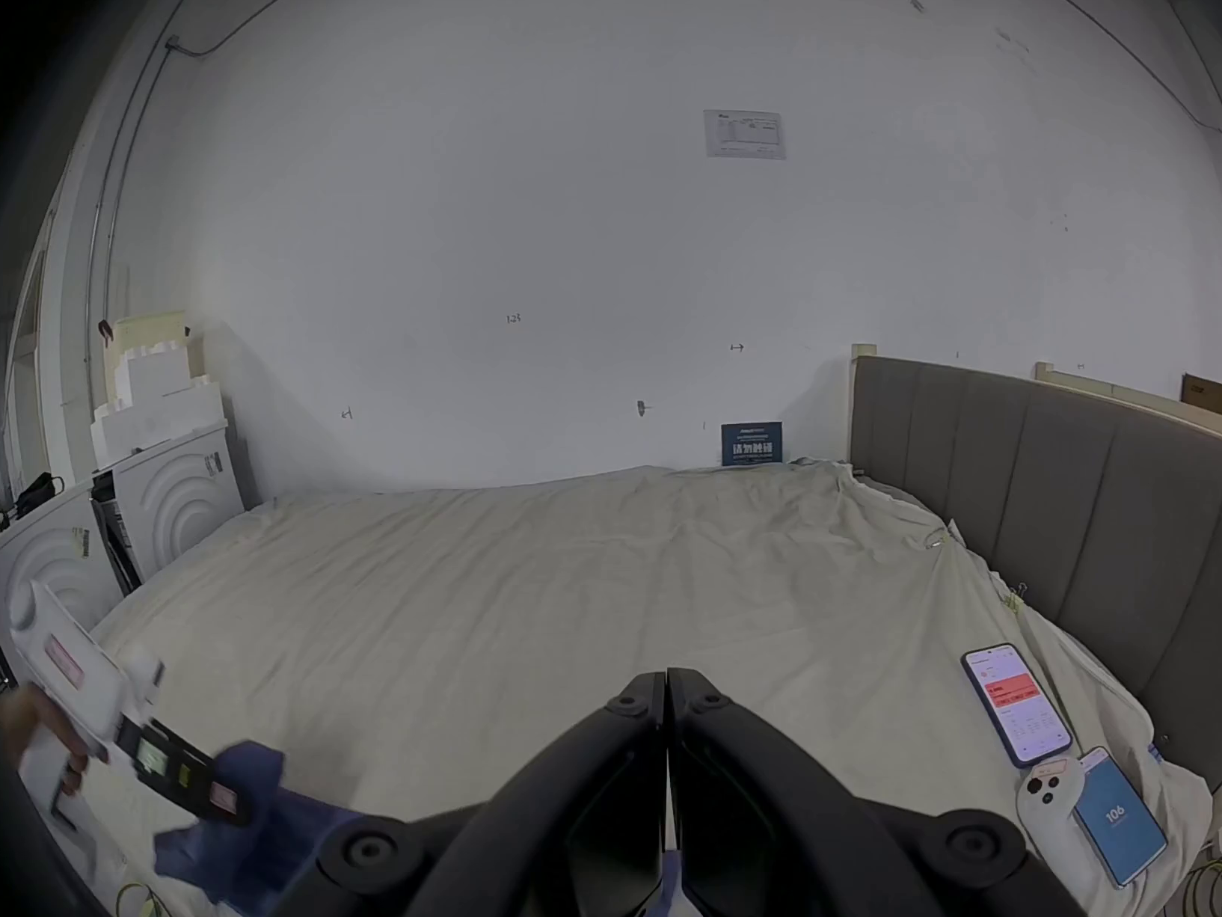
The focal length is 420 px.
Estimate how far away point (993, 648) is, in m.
0.39
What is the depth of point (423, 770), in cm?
31.0
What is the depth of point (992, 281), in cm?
104.1
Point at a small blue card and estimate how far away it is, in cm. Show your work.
Location: (750, 443)
Edges: (721, 445), (781, 442)
Apparent size = sqrt((781 - 721)^2 + (445 - 442)^2) = 60 px
Physical size: about 17.7 cm
Distance from the camera = focal length * physical size / apparent size = 420 * 17.7 / 60 = 123.9 cm
